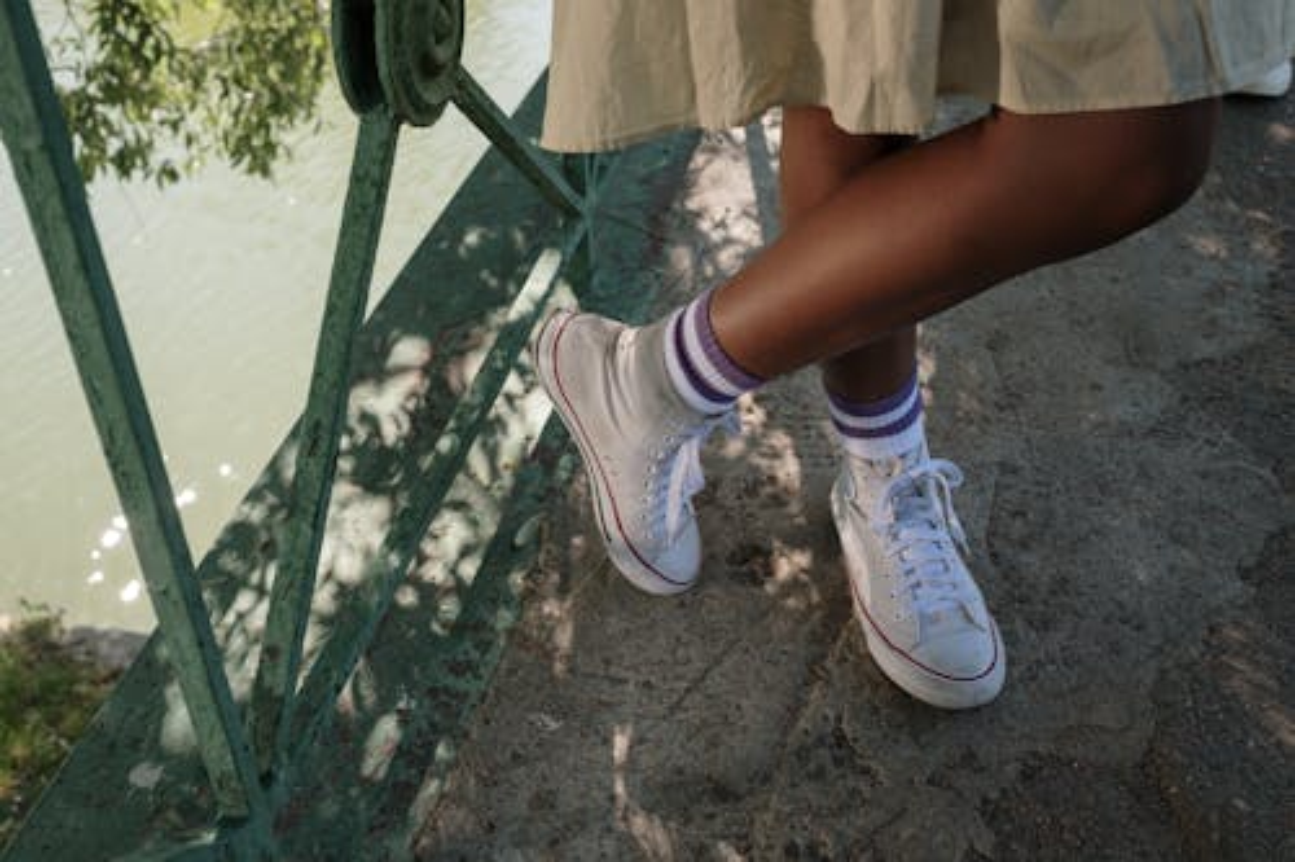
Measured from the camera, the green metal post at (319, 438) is 4.4 ft away.
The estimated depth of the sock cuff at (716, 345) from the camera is 4.7 ft.
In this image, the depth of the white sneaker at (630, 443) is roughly 5.1 ft.
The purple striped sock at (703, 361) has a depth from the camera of 4.7 ft.
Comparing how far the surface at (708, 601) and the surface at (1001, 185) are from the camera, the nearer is the surface at (1001, 185).
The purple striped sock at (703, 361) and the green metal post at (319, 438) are 1.0 ft apart.
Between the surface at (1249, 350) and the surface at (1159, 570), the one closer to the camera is the surface at (1159, 570).
